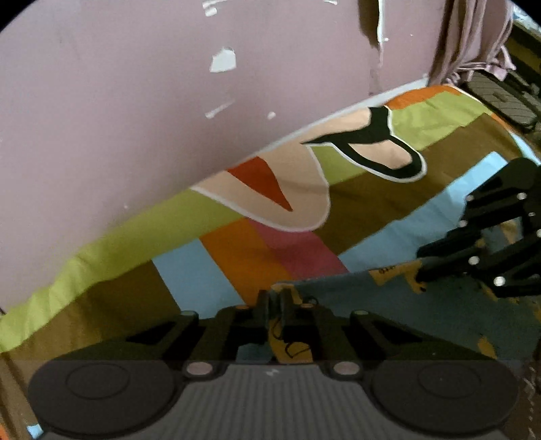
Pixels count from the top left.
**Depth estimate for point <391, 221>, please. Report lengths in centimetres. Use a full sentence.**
Along the camera's viewing axis, point <391, 221> is 22.3 cm out.

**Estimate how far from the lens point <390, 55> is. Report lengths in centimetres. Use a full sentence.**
The depth of point <390, 55> is 32.8 cm.

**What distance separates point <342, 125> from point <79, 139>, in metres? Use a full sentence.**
A straight line from point <342, 125> to point <79, 139> would be 0.285 m long.

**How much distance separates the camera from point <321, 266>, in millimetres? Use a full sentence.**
The range from the camera to point <321, 266> is 195 mm.

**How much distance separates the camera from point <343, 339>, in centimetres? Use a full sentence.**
Seen from the camera, point <343, 339> lies at a depth of 7.9 cm.

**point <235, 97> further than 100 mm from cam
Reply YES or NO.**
YES

